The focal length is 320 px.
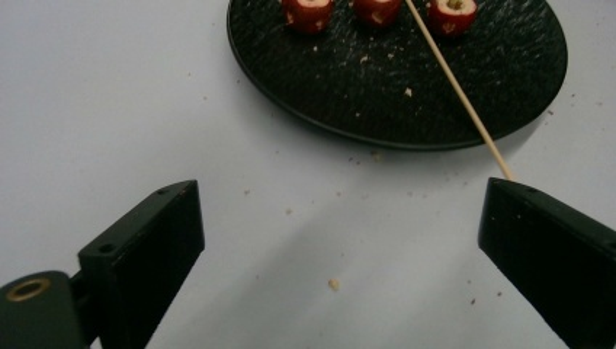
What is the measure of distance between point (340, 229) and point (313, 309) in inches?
1.52

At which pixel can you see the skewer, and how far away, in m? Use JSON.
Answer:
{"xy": [456, 87], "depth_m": 0.175}

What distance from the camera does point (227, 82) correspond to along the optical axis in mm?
197

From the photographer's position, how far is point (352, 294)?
0.140m

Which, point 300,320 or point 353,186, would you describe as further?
point 353,186

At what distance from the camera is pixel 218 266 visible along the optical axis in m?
0.144

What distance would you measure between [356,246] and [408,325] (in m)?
0.040

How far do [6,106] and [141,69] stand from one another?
3.07 inches

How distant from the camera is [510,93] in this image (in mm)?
175

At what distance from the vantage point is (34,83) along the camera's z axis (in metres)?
0.194

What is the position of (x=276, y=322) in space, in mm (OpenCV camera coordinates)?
(-13, 63, 134)

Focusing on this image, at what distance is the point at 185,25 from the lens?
0.726ft

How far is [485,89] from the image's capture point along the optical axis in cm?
18.0

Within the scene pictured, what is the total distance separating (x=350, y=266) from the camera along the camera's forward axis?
14.5cm

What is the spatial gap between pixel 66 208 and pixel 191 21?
5.84 inches

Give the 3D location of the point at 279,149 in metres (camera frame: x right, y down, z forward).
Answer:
(-0.016, -0.014, 0.175)

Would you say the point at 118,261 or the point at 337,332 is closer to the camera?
the point at 118,261
